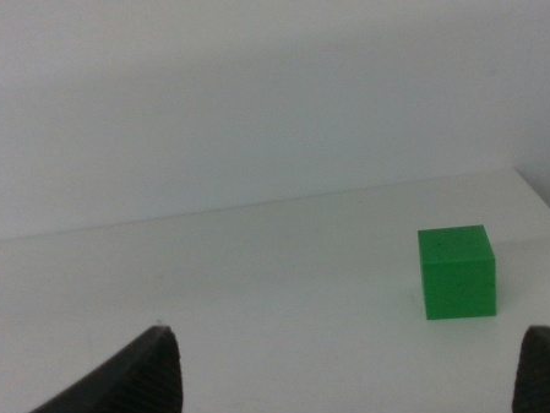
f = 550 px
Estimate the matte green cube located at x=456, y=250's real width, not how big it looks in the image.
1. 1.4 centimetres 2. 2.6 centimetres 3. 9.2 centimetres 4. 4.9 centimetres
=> 4.
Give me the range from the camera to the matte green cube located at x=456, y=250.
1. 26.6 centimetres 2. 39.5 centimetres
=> 2.
